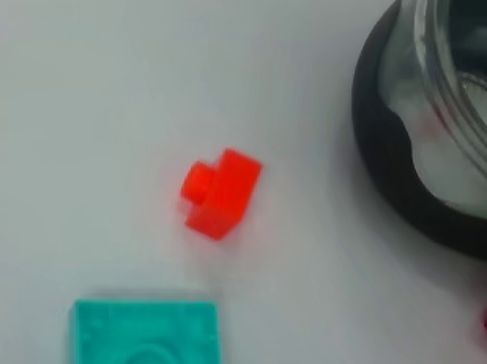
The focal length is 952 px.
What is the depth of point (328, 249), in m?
0.232
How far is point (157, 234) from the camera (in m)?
0.223
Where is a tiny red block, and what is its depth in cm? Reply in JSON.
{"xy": [223, 191], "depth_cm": 21.6}
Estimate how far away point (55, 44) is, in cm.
23.2
